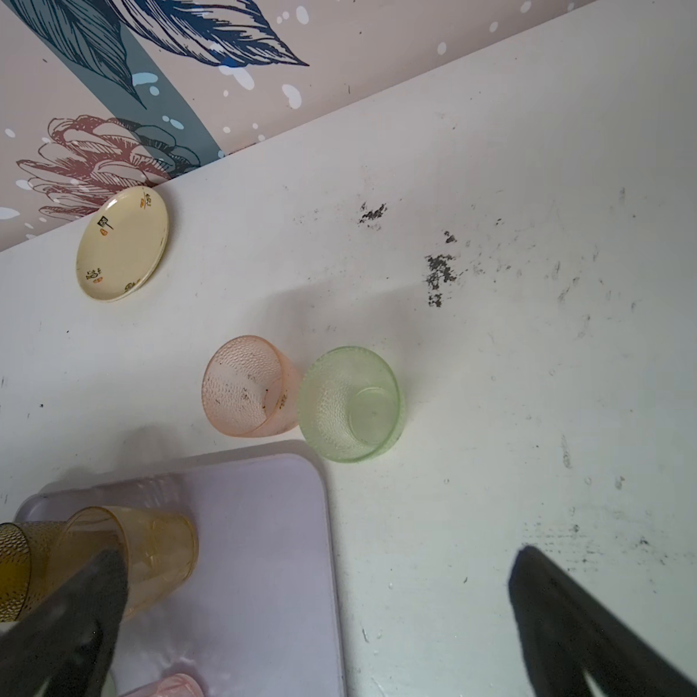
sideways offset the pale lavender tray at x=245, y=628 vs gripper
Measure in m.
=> Maybe 0.062 metres left.
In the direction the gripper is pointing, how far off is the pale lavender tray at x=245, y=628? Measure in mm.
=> The pale lavender tray at x=245, y=628: 129 millimetres.
